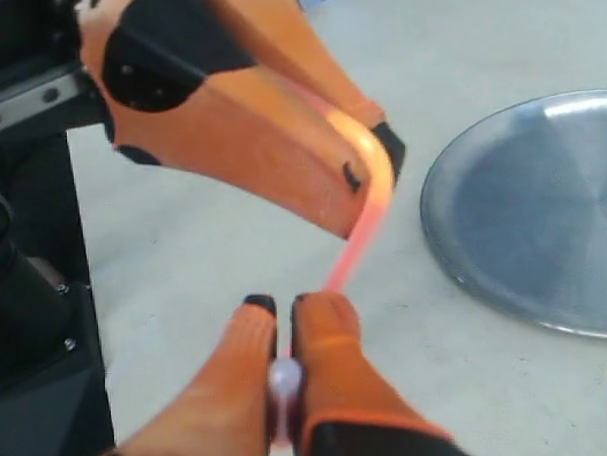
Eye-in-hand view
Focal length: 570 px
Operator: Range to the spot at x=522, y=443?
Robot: 34.2 centimetres
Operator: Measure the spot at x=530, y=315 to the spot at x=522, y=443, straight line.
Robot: 8.6 centimetres
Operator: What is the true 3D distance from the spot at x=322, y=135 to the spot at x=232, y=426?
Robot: 7.8 centimetres
